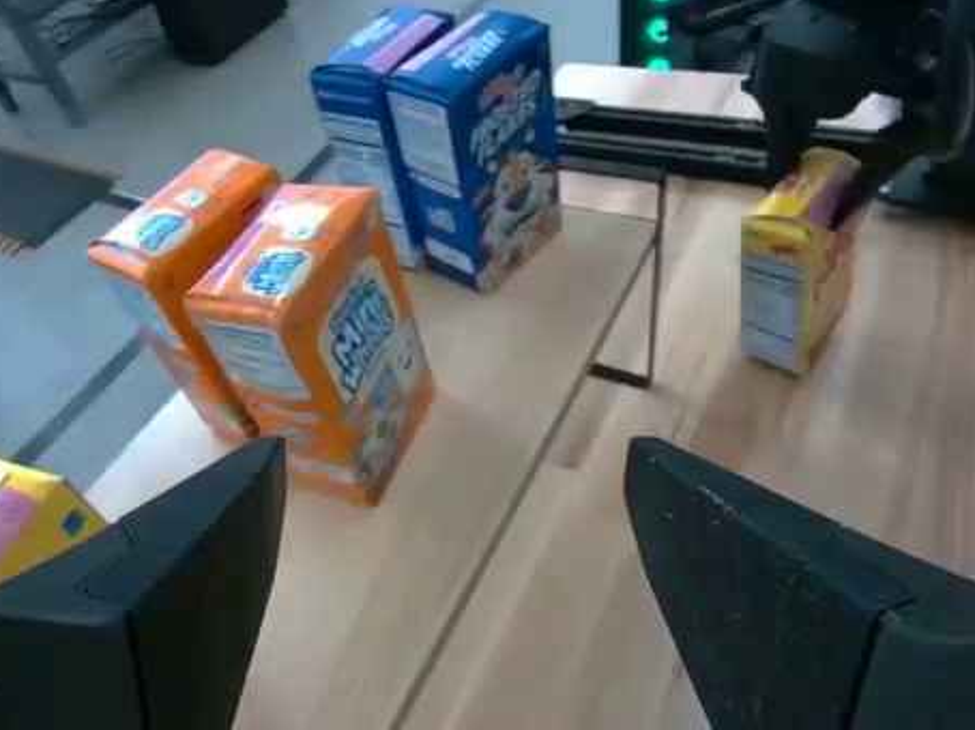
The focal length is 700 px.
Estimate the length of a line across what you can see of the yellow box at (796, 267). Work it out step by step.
Real size ~ 14.3 cm
Edges: (786, 371), (809, 151)
Apparent size = sqrt((809 - 786)**2 + (371 - 151)**2) = 221 px
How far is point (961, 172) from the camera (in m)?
0.529
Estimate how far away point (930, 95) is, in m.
0.336
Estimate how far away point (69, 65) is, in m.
3.700
